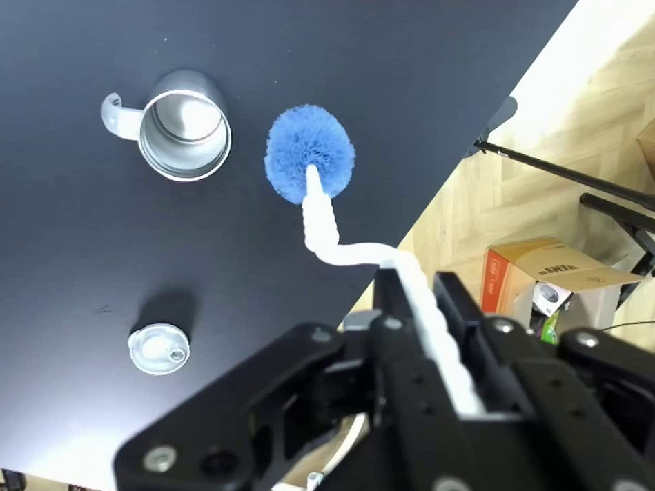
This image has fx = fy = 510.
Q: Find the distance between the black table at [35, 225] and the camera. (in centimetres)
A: Its depth is about 67.8 cm.
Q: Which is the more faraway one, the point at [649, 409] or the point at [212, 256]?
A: The farther one is the point at [212, 256].
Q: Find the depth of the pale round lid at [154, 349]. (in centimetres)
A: That's 79.0 cm.
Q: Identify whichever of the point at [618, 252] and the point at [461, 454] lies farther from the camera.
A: The point at [618, 252].
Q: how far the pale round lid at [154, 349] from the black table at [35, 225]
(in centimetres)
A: That's roughly 25.1 cm.
